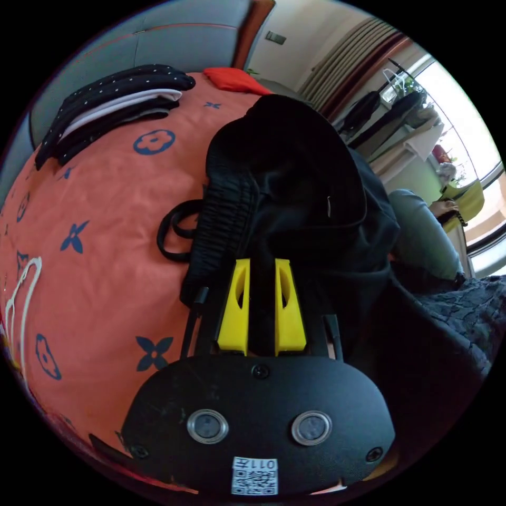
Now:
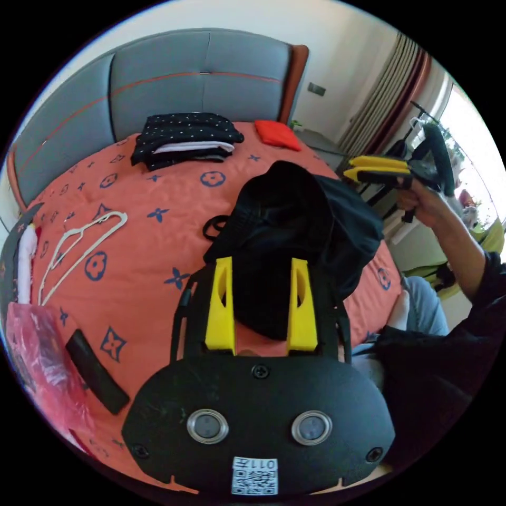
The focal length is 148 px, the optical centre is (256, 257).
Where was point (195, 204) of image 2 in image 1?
[131, 194]
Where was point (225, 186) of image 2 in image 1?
[178, 148]
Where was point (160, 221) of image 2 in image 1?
[80, 251]
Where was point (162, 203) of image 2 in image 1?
[78, 212]
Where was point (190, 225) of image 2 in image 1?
[131, 240]
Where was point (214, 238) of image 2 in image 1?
[184, 256]
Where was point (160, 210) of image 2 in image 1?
[76, 227]
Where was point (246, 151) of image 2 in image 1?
[200, 98]
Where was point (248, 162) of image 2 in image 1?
[206, 110]
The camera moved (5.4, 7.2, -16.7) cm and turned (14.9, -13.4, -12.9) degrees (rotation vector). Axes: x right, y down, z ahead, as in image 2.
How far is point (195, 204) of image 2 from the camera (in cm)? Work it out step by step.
Match in image 1: (131, 194)
Lens distortion: too large to triangulate
Depth ≈ 37.9 cm
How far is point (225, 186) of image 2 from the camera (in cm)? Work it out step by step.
Match in image 1: (178, 148)
Lens distortion: too large to triangulate
Depth ≈ 43.7 cm
